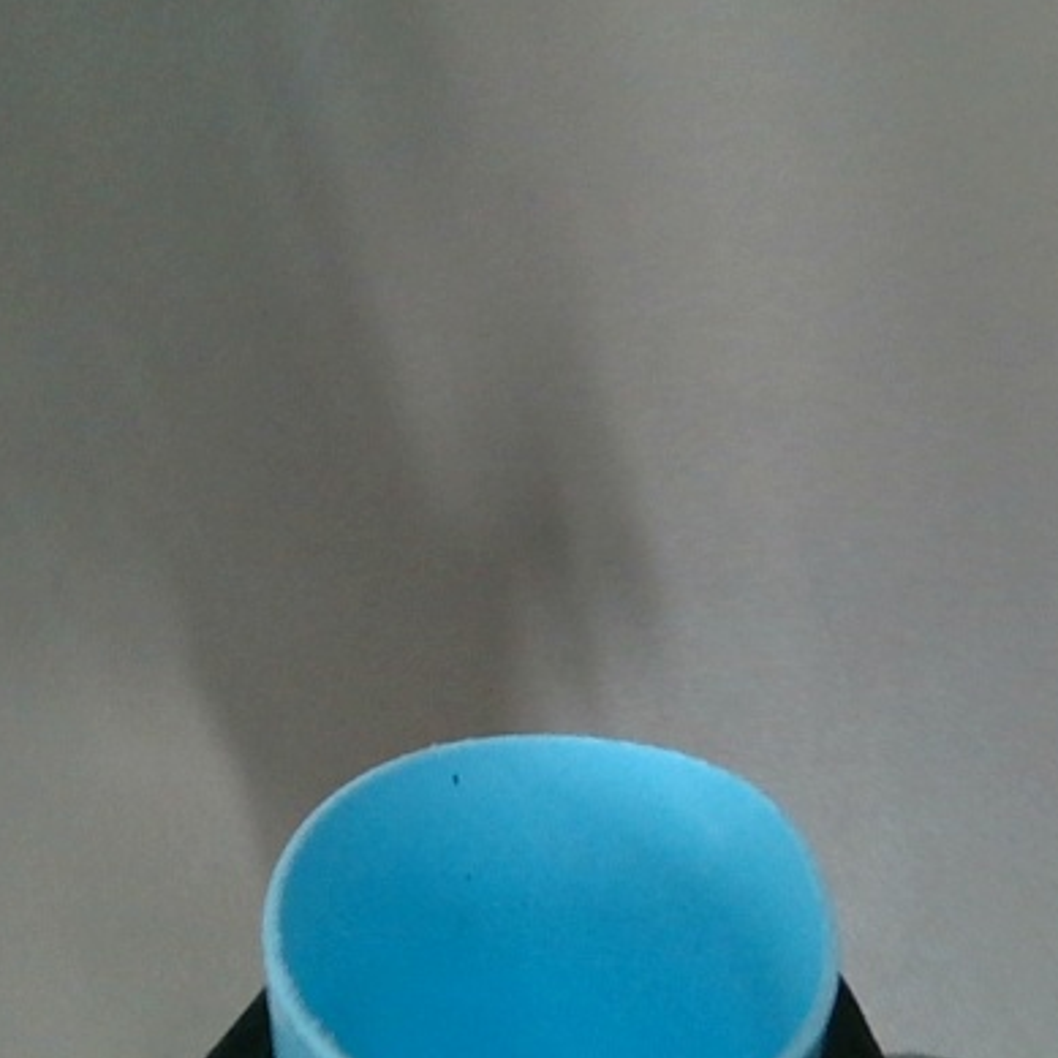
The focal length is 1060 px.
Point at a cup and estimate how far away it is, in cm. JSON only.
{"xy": [550, 953], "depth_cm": 17.0}
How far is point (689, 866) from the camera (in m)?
0.16
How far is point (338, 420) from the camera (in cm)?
21.5
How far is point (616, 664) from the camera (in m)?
0.23
